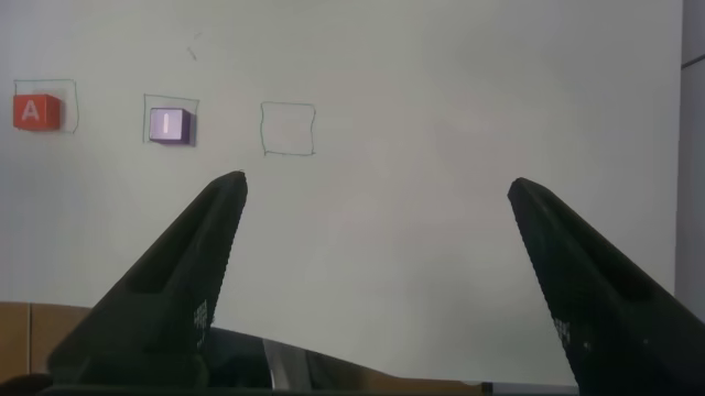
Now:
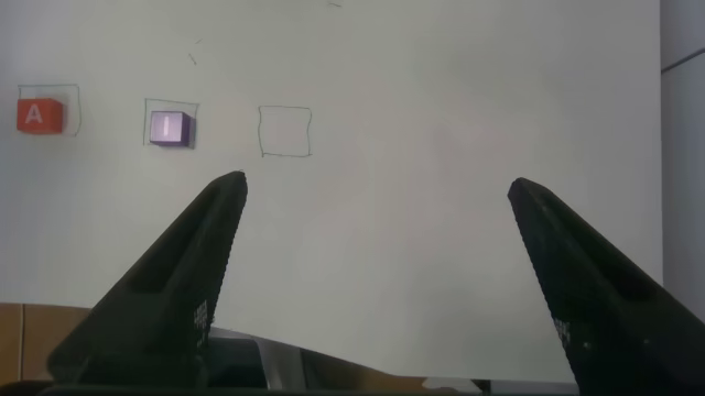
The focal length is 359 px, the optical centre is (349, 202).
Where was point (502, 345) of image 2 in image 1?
[508, 349]
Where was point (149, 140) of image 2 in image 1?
[148, 137]
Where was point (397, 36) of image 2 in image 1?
[404, 29]
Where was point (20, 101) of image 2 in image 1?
[16, 97]
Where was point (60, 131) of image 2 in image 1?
[57, 128]
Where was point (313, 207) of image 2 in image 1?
[316, 207]
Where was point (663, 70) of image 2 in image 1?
[684, 65]
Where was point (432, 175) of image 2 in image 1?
[439, 175]
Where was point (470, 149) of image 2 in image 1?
[479, 148]
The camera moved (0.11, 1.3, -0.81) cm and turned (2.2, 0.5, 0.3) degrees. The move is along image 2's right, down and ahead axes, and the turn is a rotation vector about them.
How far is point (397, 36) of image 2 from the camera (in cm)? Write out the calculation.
Match in image 1: (404, 29)
Lens distortion: small
Corrected for the turn = (404, 29) rotated by (-2.2, -0.5, -0.3) degrees = (399, 46)
Parallax in y = 46 − 36 = 10 px
Pixels from centre = 46 − 202 = -156 px
Depth = (focal length × move down − pixels from centre × move ahead) / parallax = (359 × 1.3 − (-156) × (-0.81)) / 10 = (466.7 − 126.36) / 10 = 340.34 / 10 = 34.0 cm
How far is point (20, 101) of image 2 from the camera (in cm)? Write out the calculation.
Match in image 1: (16, 97)
Lens distortion: small
Corrected for the turn = (16, 97) rotated by (-2.2, -0.5, -0.3) degrees = (13, 113)
Parallax in y = 113 − 101 = 12 px
Pixels from centre = 113 − 202 = -89 px
Depth = (focal length × move down − pixels from centre × move ahead) / parallax = (359 × 1.3 − (-89) × (-0.81)) / 12 = (466.7 − 72.09) / 12 = 394.61 / 12 = 32.9 cm
